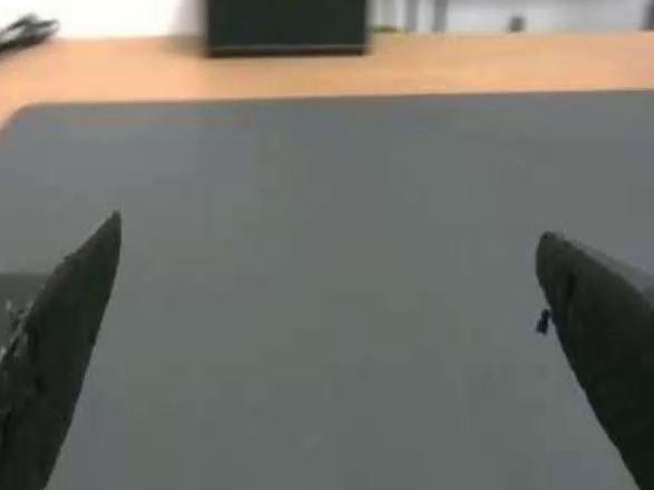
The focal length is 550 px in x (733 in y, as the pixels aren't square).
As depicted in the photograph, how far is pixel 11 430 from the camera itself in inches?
3.20

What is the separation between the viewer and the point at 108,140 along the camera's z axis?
44.3 centimetres

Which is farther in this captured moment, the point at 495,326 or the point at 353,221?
the point at 353,221

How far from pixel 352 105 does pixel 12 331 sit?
45.4 centimetres

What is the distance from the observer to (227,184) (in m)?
0.384

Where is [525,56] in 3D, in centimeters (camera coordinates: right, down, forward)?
(24.0, -17.2, 67.9)

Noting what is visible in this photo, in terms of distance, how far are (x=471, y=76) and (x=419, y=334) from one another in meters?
0.397

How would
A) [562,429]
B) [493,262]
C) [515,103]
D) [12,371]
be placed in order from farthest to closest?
[515,103]
[493,262]
[562,429]
[12,371]

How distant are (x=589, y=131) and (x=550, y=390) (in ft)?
0.960

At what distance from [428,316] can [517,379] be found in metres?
0.049

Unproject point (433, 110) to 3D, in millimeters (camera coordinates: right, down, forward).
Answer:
(98, -93, 510)

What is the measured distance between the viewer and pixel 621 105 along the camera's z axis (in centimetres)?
54.0

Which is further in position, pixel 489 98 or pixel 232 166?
pixel 489 98

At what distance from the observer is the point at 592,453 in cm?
21.9

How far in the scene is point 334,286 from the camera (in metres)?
0.295

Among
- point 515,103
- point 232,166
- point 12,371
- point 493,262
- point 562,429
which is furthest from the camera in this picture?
point 515,103

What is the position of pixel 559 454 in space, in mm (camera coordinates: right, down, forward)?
(91, 62, 218)

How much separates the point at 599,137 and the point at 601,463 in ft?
1.023

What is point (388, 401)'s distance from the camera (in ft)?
0.771

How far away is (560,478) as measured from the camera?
0.210 meters

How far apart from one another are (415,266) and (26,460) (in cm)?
24.8

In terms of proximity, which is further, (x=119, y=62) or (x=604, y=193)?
(x=119, y=62)

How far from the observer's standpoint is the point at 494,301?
291mm
